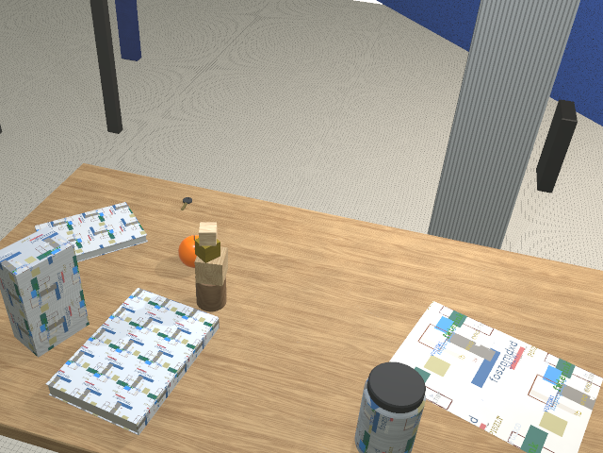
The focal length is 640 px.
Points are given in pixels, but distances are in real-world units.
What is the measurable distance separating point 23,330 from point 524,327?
2.725 feet

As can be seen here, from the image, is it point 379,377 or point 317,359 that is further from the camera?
point 317,359

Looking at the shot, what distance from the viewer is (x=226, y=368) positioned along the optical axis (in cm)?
100.2

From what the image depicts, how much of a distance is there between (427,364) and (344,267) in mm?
261

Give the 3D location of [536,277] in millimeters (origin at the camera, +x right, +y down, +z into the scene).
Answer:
(448, 98, 1226)

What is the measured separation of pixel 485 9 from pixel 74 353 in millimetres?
1596

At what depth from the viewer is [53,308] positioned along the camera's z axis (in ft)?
3.197

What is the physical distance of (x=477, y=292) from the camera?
1.183 meters

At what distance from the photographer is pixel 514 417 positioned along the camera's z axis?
963 millimetres

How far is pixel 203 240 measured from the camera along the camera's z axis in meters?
1.017

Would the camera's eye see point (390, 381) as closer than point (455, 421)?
Yes

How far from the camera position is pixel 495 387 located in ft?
3.302

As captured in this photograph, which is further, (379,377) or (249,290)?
(249,290)

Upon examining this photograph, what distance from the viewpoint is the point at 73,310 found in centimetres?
101.2

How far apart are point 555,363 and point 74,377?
760mm

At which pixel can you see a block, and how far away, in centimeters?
[207, 251], 102.6 centimeters

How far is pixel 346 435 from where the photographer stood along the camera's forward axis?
91.9cm

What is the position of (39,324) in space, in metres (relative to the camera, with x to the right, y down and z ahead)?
(-0.400, 0.149, 0.965)
